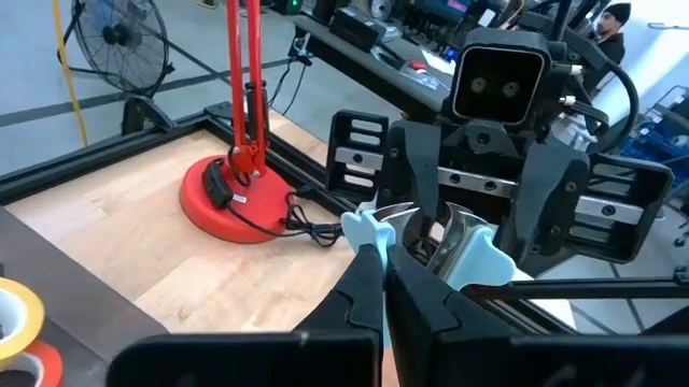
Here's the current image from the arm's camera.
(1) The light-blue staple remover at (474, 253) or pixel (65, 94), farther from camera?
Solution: pixel (65, 94)
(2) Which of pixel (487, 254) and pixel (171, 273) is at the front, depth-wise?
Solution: pixel (487, 254)
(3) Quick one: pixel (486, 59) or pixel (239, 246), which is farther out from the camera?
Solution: pixel (239, 246)
